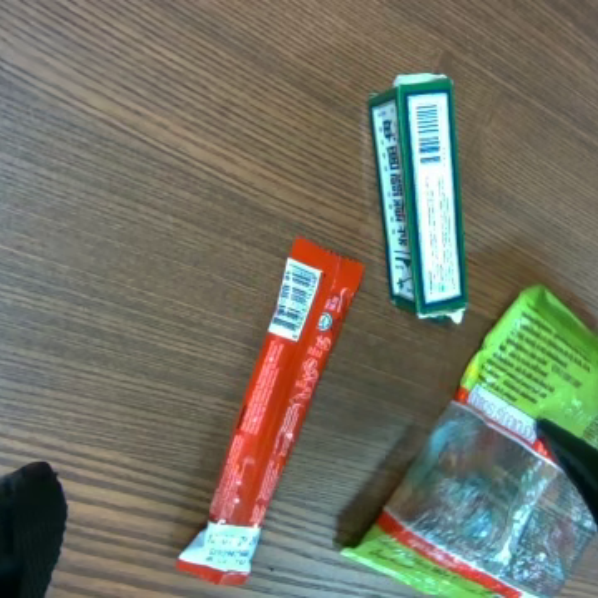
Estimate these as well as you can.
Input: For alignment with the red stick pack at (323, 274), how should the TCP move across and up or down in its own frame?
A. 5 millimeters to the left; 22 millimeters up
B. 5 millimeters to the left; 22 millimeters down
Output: B
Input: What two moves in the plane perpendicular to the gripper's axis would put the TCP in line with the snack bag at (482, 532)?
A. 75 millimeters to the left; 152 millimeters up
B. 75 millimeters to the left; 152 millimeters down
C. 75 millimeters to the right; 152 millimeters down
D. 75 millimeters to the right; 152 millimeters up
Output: C
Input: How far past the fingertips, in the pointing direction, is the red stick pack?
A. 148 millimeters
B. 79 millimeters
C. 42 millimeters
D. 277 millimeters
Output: A
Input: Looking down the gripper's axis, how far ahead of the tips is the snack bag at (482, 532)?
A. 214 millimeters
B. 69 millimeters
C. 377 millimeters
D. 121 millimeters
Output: D
